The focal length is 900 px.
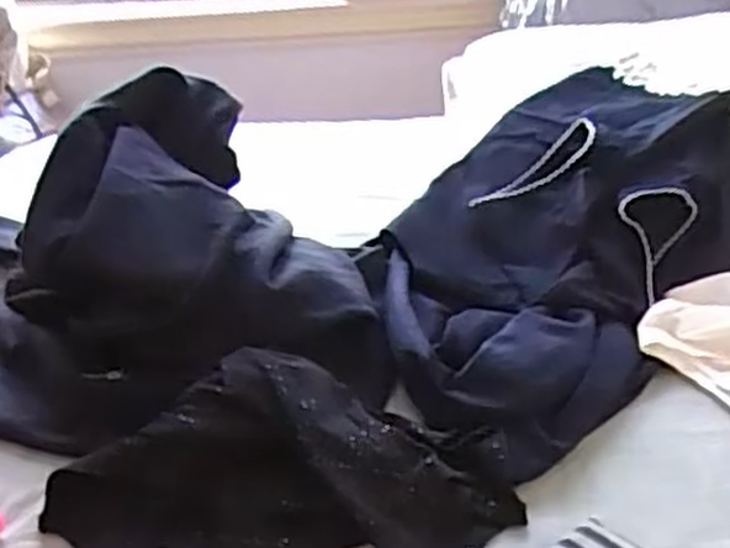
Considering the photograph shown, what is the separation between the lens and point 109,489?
0.678m

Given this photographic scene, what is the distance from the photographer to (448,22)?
168.7cm

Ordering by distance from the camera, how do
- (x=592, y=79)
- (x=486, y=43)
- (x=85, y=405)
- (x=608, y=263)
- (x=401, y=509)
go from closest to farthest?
(x=401, y=509), (x=85, y=405), (x=608, y=263), (x=592, y=79), (x=486, y=43)

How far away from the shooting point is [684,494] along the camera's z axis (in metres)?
0.685

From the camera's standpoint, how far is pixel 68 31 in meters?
1.717

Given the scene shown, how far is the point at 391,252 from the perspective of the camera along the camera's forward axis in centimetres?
87.5

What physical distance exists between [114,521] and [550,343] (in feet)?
1.276

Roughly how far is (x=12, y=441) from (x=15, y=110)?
1009 mm

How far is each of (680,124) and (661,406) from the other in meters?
0.320

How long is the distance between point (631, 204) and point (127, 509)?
53.9 centimetres

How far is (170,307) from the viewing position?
30.70 inches

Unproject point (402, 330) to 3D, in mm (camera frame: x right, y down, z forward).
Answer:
(33, 49, 779)

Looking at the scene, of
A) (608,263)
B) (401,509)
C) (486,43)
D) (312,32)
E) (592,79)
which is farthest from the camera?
(312,32)

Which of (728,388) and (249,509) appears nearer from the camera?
(249,509)

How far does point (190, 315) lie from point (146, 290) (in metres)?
0.045

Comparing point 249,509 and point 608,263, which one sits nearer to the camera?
point 249,509

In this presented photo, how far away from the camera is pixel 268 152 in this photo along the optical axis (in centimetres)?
143.7

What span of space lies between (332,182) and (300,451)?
0.843m

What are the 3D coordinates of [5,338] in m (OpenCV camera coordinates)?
(-0.350, 0.064, 0.882)

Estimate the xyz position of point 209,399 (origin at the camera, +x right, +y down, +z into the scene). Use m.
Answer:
(-0.122, 0.099, 0.705)

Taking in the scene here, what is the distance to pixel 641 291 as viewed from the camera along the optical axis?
861mm

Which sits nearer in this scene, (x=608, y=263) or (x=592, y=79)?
(x=608, y=263)

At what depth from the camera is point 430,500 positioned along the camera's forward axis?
25.87 inches
